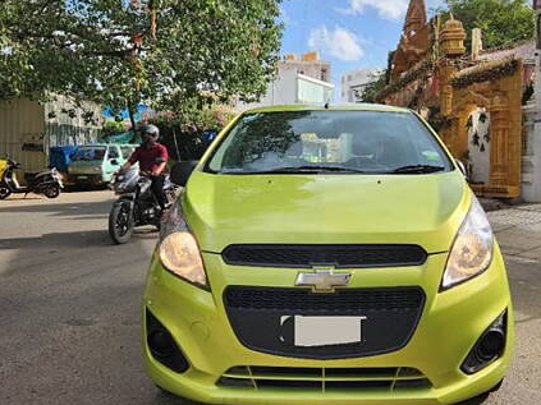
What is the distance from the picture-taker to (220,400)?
2.22 meters

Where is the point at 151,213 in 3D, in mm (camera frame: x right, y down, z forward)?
(-1731, 160, 8441)

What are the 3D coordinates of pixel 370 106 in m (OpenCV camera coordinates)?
(0.71, -0.68, 3.88)

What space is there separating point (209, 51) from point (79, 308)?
9.69 metres

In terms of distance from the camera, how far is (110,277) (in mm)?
5764

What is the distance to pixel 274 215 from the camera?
2442 mm

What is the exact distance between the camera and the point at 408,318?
2.19 metres

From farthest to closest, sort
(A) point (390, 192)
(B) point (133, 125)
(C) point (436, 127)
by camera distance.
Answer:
(B) point (133, 125)
(C) point (436, 127)
(A) point (390, 192)

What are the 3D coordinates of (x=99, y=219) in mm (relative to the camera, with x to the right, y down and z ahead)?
(-3225, 301, 11001)

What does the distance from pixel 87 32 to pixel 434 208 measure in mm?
14185

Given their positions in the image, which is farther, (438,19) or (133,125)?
(133,125)

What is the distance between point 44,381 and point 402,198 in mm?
2162

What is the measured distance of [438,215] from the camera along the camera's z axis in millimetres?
2394

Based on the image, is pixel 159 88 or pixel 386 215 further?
pixel 159 88

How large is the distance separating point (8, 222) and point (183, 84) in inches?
310

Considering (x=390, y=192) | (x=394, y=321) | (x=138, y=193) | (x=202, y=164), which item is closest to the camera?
(x=394, y=321)

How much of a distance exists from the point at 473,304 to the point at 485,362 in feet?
0.84

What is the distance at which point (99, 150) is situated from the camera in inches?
813

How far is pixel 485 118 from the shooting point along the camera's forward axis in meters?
12.7

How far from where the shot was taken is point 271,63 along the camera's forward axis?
19958mm

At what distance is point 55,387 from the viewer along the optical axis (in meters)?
3.10

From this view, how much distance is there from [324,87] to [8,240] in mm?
62630
